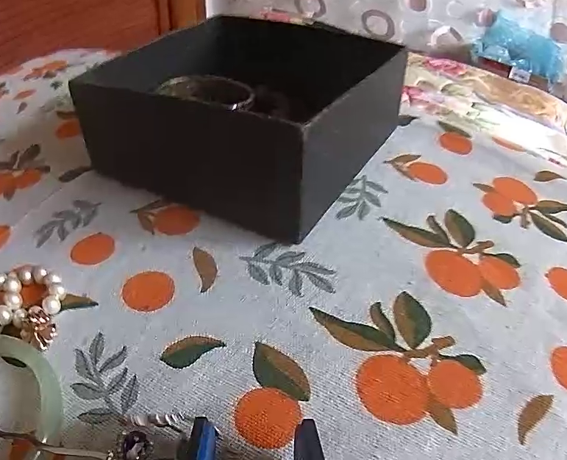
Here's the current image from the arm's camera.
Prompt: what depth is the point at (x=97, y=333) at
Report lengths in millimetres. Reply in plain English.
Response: Estimated at 153 millimetres.

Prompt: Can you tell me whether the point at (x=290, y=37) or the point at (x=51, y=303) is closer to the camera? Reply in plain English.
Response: It looks like the point at (x=51, y=303) is nearer.

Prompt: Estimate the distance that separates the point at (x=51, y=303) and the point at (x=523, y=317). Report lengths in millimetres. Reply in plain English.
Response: I get 187 millimetres.

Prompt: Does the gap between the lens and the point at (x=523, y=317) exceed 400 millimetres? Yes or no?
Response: no

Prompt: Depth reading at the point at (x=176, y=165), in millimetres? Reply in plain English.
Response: 194 millimetres, roughly.

